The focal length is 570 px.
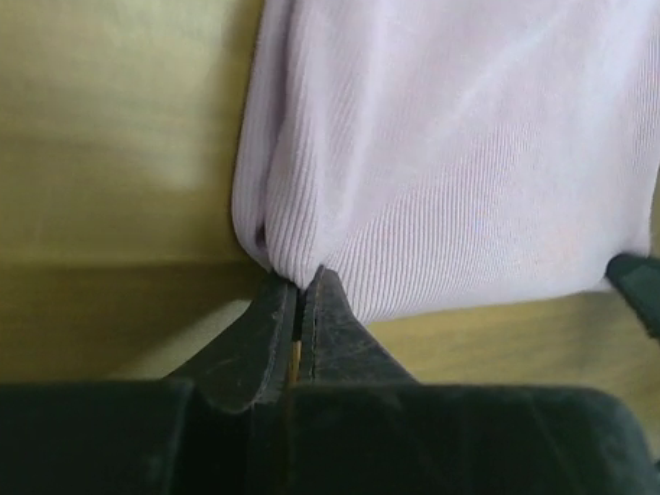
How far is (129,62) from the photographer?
0.114 meters

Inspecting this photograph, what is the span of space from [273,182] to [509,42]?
0.095 metres

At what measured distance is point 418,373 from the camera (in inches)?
8.49

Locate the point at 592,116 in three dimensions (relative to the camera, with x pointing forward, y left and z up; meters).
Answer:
(0.220, -0.104, 0.052)

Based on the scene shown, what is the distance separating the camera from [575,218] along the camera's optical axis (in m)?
0.230

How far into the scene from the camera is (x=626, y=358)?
0.354 metres

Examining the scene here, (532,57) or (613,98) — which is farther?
(613,98)

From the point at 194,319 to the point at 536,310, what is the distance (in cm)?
17.2

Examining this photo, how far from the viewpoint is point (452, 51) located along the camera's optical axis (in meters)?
0.163

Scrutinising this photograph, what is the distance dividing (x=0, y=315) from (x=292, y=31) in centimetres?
8.8

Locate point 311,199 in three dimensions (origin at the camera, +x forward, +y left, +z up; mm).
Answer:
(136, 5, 12)

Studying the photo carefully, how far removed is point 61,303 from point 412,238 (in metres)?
0.097

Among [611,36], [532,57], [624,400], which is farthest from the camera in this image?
[624,400]

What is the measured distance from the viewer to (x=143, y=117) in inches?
4.70

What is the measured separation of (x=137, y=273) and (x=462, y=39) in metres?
0.113

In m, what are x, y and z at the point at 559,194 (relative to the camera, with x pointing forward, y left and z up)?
(0.219, -0.090, 0.021)

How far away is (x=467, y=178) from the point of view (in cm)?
18.3

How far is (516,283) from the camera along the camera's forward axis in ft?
0.702

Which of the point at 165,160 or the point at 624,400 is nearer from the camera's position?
the point at 165,160

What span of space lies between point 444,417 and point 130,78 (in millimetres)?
105

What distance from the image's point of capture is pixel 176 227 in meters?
0.133

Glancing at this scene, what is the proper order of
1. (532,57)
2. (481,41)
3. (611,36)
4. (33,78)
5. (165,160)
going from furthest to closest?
(611,36), (532,57), (481,41), (165,160), (33,78)

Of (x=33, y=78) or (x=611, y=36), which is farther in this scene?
(x=611, y=36)
